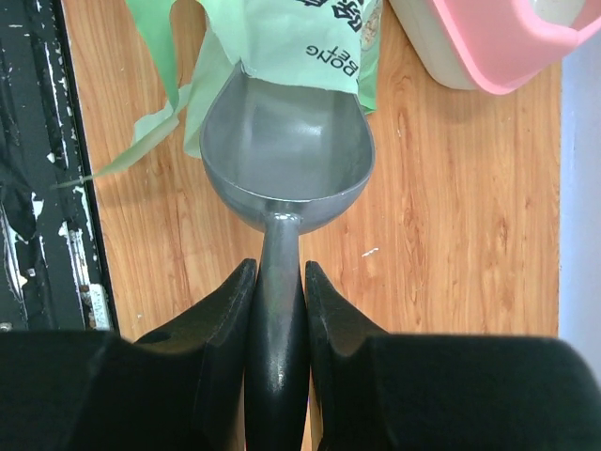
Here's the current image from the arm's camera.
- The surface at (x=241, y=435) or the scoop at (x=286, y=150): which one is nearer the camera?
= surface at (x=241, y=435)
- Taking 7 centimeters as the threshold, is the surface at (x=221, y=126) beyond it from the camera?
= Yes.
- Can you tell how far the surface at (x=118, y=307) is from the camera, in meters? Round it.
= 0.34
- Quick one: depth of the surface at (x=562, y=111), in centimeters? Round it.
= 61
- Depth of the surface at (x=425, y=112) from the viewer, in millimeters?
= 482
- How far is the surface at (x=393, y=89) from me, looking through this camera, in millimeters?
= 457
